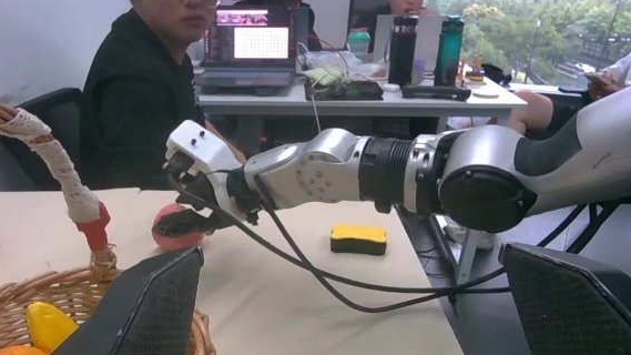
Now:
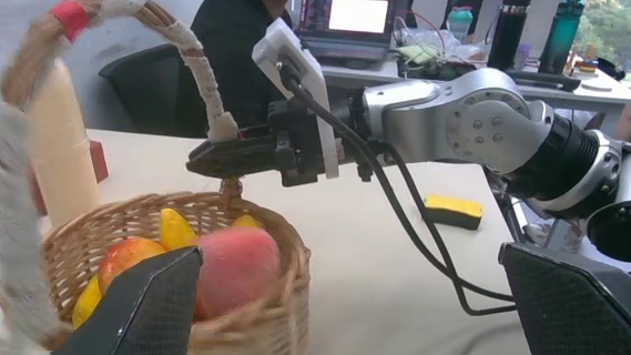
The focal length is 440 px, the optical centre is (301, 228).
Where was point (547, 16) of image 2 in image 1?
[434, 33]
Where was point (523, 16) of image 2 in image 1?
[414, 34]
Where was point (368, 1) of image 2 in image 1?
[269, 29]
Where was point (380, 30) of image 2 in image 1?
[285, 56]
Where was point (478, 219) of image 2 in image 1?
[383, 244]
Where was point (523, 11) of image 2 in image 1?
[413, 30]
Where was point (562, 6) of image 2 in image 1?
[445, 24]
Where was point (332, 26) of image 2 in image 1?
[237, 55]
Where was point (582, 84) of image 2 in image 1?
[473, 93]
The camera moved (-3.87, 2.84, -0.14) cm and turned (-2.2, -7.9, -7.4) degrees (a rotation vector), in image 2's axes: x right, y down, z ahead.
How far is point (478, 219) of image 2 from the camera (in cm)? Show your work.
In image 1: (383, 244)
Lens distortion: small
Without the rotation = (383, 244) rotated by (2.2, 7.9, 7.4) degrees = (446, 242)
Disparity in x = 446 - 478 = -32 px
Pixels from centre = 446 - 301 = 145 px
Depth = (focal length * move right - pixels from centre * move ahead) / disparity = (440 * (-3.87) - 145 * (-0.14)) / (-32) = (-1702.8 - (-20.3)) / (-32) = -1682.5 / (-32) = 52.6 cm
